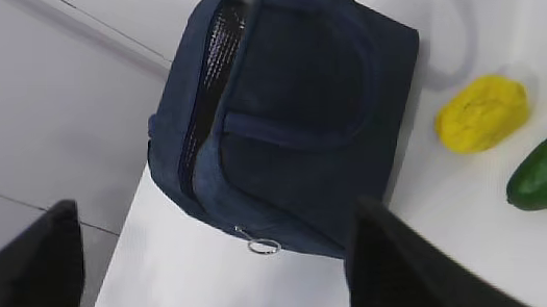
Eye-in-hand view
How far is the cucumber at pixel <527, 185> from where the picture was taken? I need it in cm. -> 34.1
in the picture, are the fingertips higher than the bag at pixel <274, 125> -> no
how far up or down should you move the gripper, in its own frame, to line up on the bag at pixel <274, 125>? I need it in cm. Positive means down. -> 8.1
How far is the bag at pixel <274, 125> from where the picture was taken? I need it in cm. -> 37.2
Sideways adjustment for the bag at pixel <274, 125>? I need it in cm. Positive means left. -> -5.0
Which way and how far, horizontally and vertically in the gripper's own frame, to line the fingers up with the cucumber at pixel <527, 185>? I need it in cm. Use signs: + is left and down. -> [-21.3, 10.5]
